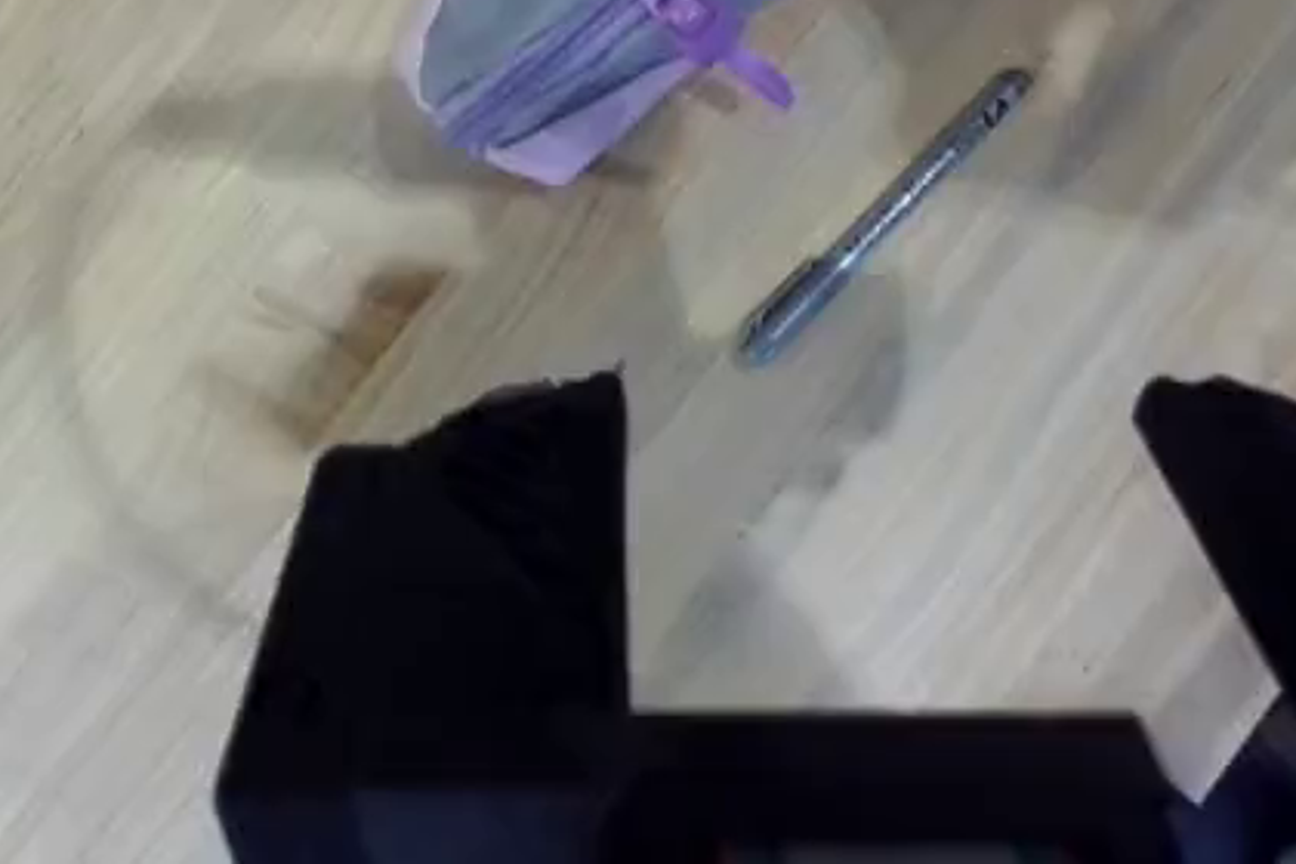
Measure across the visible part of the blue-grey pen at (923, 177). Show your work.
Physical size ≈ 14.4 cm
Endpoints: (740, 361), (1026, 75)
Apparent size = √((1026 − 740)² + (361 − 75)²) = 404 px
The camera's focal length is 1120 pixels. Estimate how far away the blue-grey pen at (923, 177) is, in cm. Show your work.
Distance = focal length × physical size / apparent size = 1120 × 14.4 / 404 = 39.9 cm
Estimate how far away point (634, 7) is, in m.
0.291
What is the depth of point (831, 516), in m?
0.408
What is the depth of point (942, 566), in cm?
41.7
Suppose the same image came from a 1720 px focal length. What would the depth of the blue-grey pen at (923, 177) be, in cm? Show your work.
Distance = focal length × physical size / apparent size = 1720 × 14.4 / 404 = 61.3 cm
